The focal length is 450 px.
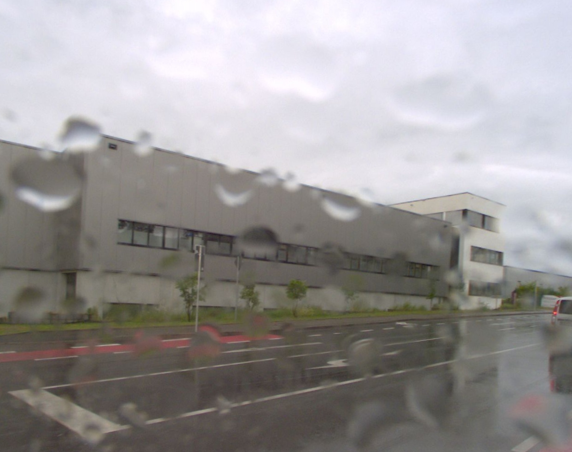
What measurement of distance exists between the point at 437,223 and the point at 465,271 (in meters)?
8.12

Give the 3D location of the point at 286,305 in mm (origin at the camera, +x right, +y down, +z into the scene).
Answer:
(-27, 5294, 29845)

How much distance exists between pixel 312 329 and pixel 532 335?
8.01 metres

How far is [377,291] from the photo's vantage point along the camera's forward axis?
1565 inches

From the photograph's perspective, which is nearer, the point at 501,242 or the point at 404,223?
the point at 404,223

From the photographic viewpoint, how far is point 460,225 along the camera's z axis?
51.8 m

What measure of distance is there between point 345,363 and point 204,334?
6798 millimetres

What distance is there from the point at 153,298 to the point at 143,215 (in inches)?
192

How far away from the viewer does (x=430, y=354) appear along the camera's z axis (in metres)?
13.0

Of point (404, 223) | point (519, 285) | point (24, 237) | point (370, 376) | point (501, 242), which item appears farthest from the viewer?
point (519, 285)

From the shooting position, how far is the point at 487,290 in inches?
2125

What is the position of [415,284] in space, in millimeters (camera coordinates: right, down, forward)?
(11728, 5505, 43199)

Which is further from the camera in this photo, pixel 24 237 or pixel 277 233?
pixel 277 233

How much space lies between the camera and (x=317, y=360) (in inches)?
421

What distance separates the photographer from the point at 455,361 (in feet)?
38.4

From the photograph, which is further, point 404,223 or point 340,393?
point 404,223

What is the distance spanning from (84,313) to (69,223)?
18.4 ft

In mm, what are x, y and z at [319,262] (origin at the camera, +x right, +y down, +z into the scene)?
(2468, 2855, 35634)

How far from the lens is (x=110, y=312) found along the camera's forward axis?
73.9 feet

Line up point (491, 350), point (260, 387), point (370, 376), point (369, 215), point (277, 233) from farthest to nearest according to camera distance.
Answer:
point (369, 215) > point (277, 233) > point (491, 350) > point (370, 376) > point (260, 387)

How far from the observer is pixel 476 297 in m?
52.0

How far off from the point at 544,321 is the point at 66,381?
16.1 m

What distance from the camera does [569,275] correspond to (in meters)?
85.6
